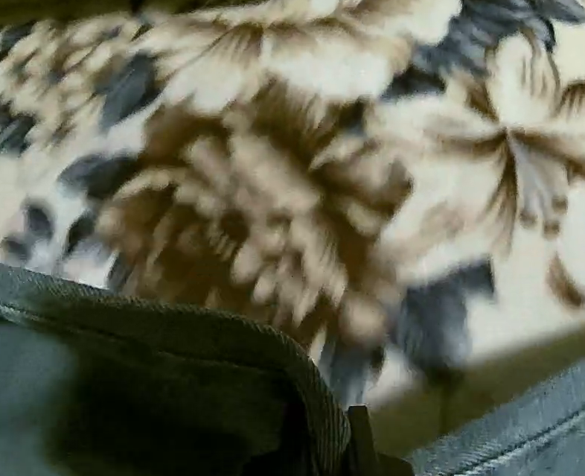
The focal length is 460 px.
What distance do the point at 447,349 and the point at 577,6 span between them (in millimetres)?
169

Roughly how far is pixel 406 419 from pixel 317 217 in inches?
2.77

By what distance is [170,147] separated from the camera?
157 mm

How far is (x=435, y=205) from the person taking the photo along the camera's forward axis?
0.146m

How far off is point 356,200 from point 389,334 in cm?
4.4

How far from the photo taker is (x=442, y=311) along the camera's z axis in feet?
0.457

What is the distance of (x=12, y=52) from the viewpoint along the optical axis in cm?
17.0

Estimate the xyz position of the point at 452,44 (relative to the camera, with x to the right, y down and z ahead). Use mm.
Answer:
(60, -77, 161)

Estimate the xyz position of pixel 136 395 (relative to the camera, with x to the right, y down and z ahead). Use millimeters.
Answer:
(-48, 46, 127)

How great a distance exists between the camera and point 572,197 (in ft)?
0.472

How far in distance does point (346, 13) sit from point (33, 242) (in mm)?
147

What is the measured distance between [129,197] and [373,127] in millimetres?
87

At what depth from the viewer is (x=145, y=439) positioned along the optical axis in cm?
12.4

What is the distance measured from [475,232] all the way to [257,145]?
0.258ft

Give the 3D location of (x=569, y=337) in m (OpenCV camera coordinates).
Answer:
(0.095, 0.032, 0.135)

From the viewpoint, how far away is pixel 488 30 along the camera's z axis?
0.162m

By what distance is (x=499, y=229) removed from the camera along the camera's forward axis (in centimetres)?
14.4

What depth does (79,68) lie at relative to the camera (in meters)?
0.165
